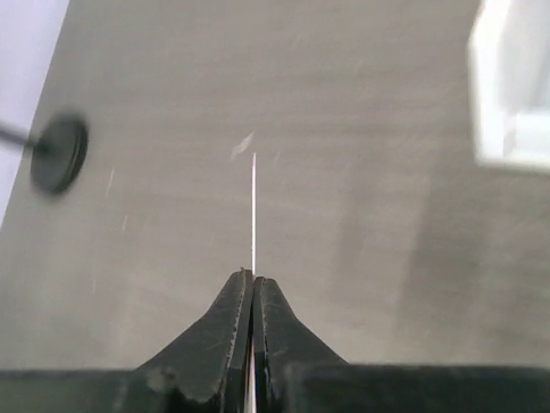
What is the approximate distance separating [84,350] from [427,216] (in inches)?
14.23

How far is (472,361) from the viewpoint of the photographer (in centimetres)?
26.2

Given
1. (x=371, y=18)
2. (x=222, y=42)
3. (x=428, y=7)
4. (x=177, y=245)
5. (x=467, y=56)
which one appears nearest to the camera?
(x=467, y=56)

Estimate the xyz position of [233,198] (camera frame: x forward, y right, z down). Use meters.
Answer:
(0.404, -0.034, -0.006)

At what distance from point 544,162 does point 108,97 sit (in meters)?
0.475

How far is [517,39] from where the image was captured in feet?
0.787

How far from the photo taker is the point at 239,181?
40.5 cm

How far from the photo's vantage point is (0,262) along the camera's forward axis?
646mm

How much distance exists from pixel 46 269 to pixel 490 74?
0.513m

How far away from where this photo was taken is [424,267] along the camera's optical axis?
291mm

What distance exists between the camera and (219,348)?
0.088 m

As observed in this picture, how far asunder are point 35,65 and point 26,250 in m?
0.302

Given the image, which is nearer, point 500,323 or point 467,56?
point 500,323

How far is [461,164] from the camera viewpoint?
29.4 cm

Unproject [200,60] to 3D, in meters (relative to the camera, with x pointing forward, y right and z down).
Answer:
(0.479, -0.072, -0.140)

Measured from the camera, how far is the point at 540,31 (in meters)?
0.257

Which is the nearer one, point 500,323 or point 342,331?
point 500,323

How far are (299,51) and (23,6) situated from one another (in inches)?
20.56

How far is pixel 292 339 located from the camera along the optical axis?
93mm

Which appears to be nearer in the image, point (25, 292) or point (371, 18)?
point (371, 18)

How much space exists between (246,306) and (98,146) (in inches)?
19.50

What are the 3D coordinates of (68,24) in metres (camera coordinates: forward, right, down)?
(0.693, -0.290, -0.255)

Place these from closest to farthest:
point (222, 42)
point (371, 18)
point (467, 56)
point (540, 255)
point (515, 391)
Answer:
point (515, 391) < point (540, 255) < point (467, 56) < point (371, 18) < point (222, 42)
